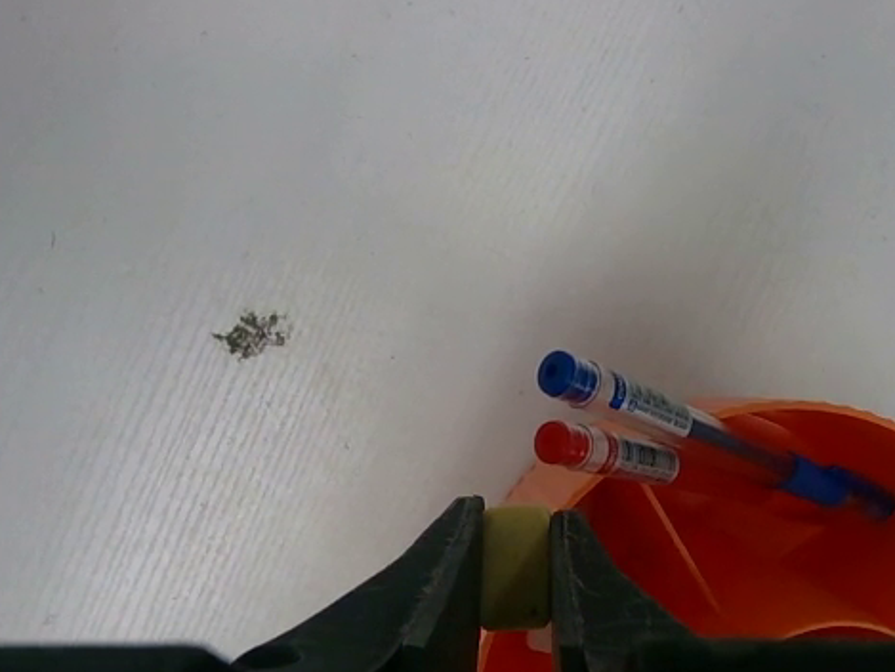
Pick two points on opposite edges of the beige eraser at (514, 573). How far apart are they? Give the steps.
True span: about 2.2 cm
Edges: (514, 631), (516, 507)
Span in the image = sqrt((516 - 514)^2 + (631 - 507)^2) = 124 px
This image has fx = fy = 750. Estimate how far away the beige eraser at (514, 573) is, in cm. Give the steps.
Depth = focal length * true span / span in the image = 750 * 2.2 / 124 = 13.3 cm
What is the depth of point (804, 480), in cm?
18.6
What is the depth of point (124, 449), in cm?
23.7
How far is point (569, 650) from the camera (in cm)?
7.8
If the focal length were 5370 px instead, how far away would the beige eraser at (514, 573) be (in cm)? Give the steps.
Depth = focal length * true span / span in the image = 5370 * 2.2 / 124 = 95.3 cm
